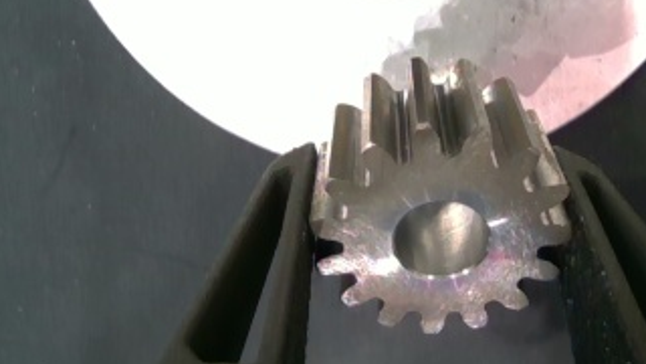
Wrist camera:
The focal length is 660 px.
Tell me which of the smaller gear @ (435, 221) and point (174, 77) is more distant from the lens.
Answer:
point (174, 77)
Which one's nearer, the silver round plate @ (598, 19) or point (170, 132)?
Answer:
silver round plate @ (598, 19)
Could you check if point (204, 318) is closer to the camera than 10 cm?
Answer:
yes
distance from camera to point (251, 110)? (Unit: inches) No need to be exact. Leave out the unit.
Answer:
6
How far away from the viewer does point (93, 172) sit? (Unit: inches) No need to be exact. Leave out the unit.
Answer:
7
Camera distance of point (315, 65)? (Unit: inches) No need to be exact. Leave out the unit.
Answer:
6
